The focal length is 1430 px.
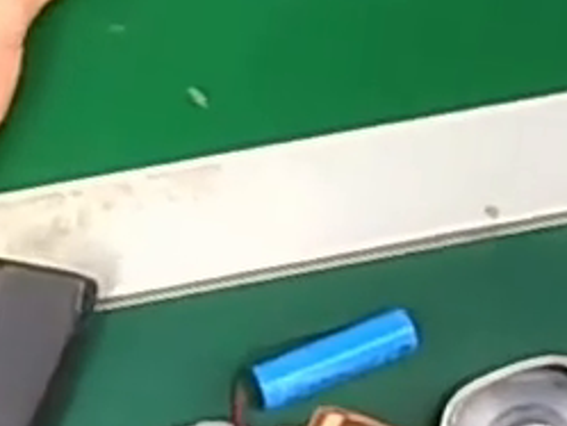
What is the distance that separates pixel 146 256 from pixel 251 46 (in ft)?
0.861

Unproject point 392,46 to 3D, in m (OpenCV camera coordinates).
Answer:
(0.052, -0.080, 0.693)

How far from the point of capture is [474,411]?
0.426 metres

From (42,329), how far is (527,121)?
6.73 inches

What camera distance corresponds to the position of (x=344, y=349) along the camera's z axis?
0.420 m

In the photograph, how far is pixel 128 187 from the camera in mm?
446

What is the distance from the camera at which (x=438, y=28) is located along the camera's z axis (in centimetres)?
68.9

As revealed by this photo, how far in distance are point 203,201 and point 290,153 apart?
0.033 meters

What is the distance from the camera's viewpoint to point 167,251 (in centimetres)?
43.8

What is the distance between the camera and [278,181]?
44.9 centimetres

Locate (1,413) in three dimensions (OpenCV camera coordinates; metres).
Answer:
(-0.077, 0.054, 0.382)

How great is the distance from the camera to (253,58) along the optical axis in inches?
26.91

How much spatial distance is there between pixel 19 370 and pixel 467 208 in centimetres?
15.1

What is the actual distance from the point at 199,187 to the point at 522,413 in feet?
0.394

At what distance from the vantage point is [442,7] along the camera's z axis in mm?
689

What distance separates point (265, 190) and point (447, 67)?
0.865ft

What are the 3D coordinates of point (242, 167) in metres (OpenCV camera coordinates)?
(-0.013, -0.014, 0.451)

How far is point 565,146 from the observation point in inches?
17.85
